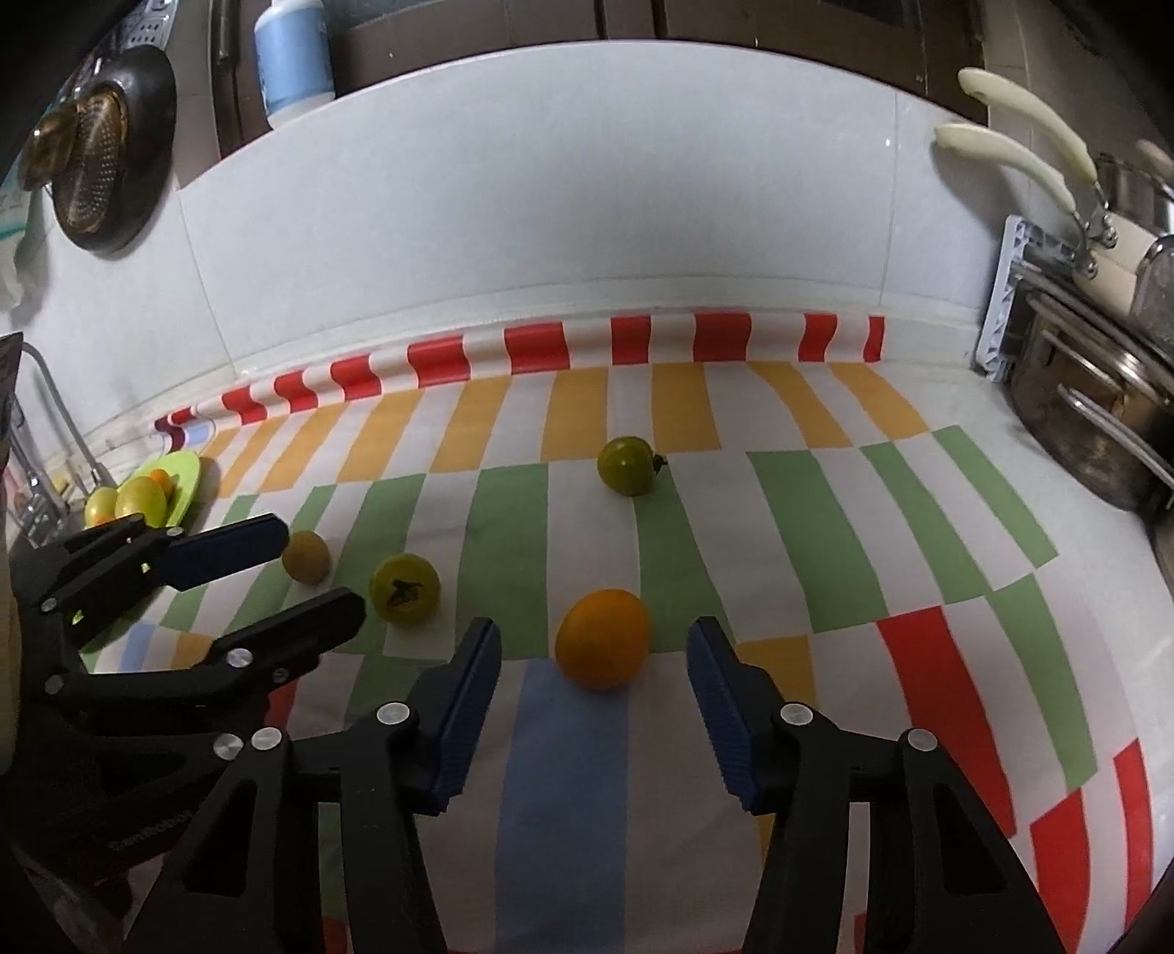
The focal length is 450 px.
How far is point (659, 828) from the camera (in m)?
0.112
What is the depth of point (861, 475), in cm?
21.9
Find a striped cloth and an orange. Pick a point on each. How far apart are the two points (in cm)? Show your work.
Striped cloth: pixel (862, 551), depth ≈ 18.3 cm
Orange: pixel (605, 634), depth ≈ 13.9 cm
Offset in the image plane ≈ 12.2 cm
Depth offset = 18.3 − 13.9 = 4.4 cm
Total distance = √(offset in the image plane² + depth offset²) = √(12.2² + 4.4²) = 13.0 cm
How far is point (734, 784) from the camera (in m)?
0.072
